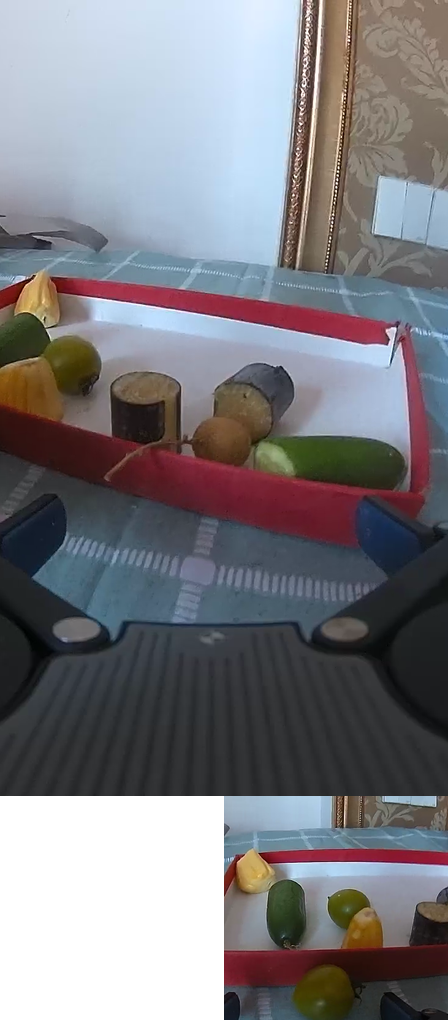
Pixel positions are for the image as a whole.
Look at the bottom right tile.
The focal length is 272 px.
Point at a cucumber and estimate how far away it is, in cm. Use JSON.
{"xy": [285, 912], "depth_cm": 20.8}
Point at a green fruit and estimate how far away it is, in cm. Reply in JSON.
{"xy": [348, 906], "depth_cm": 21.9}
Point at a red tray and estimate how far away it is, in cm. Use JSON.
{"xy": [372, 968], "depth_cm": 17.5}
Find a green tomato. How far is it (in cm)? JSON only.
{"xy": [325, 993], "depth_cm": 14.6}
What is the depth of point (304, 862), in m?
0.324
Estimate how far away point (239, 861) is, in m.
0.297
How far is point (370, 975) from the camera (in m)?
0.181
